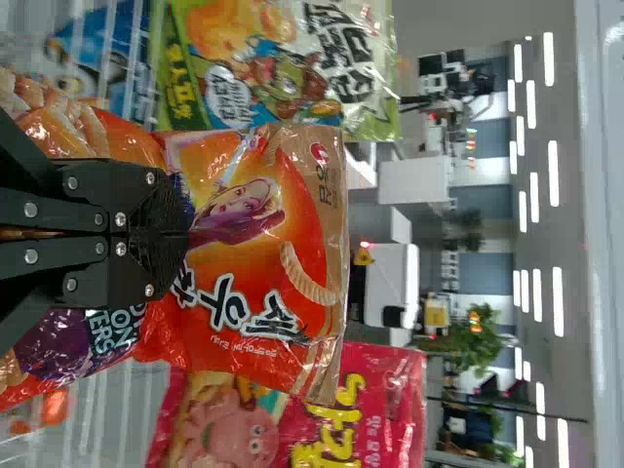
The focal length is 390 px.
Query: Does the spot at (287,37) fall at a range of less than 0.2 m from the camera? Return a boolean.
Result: False
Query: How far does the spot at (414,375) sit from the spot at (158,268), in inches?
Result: About 10.9 in.
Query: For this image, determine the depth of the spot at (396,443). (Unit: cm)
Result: About 31.3 cm.
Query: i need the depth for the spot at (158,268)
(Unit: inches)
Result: About 5.8 in.
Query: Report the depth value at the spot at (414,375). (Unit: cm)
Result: About 34.8 cm.
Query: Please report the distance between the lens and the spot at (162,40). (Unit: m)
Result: About 0.337 m.
